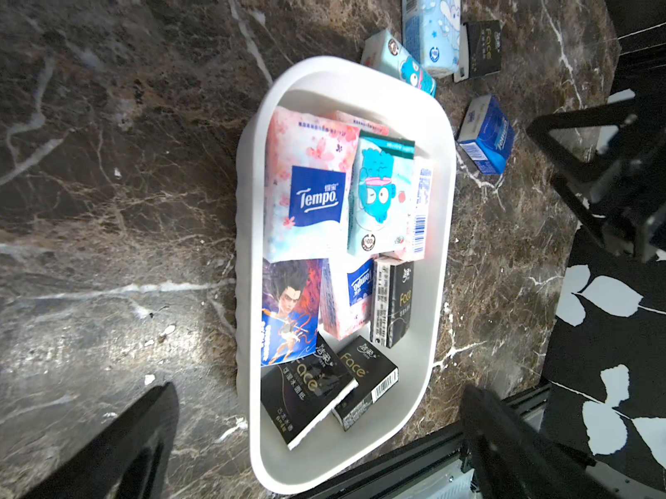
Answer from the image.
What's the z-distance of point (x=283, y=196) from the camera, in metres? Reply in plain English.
Depth: 0.141 m.
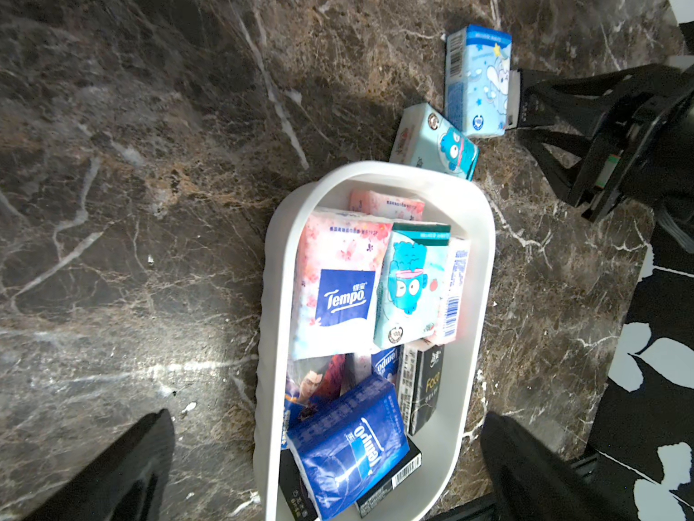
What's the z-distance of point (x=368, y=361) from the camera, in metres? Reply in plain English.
Depth: 0.221 m.
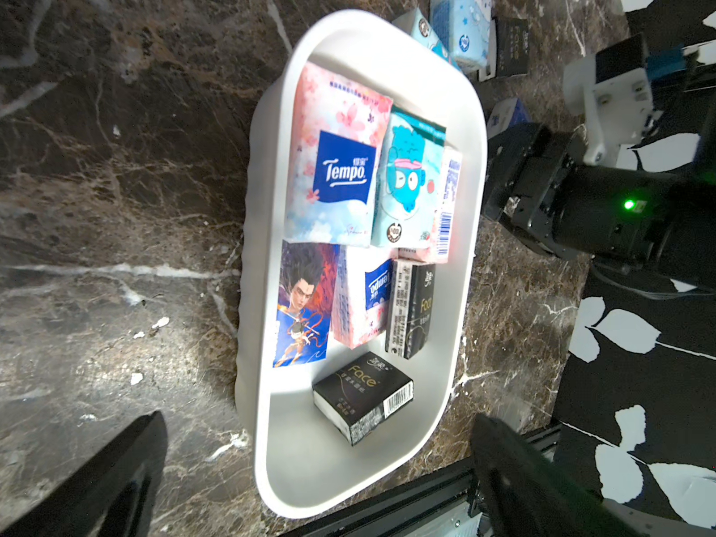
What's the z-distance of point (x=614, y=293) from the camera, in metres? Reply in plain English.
Depth: 0.730 m.
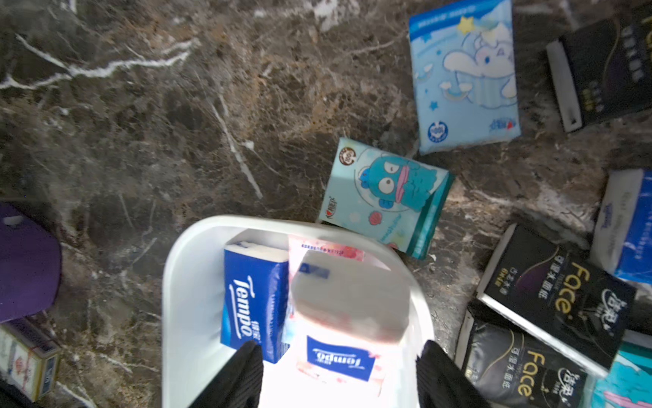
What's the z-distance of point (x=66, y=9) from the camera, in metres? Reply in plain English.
Depth: 0.256 m.
